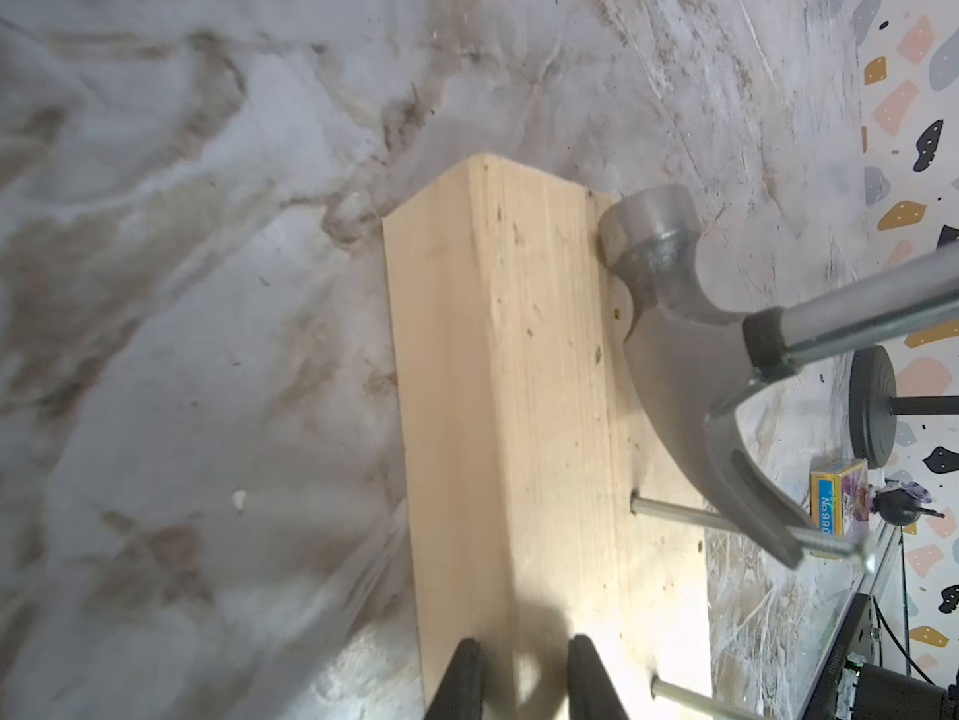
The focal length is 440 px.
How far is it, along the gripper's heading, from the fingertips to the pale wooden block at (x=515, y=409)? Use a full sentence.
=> Ignoring sideways offset, the pale wooden block at (x=515, y=409) is ahead of the fingertips along the gripper's axis by 1.7 cm.
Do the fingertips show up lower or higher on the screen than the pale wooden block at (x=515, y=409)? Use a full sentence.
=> In the picture, the fingertips appear lower than the pale wooden block at (x=515, y=409).
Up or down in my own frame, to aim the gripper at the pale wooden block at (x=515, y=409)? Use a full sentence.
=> For pointing at the pale wooden block at (x=515, y=409), the required vertical shift in the gripper's frame is up.
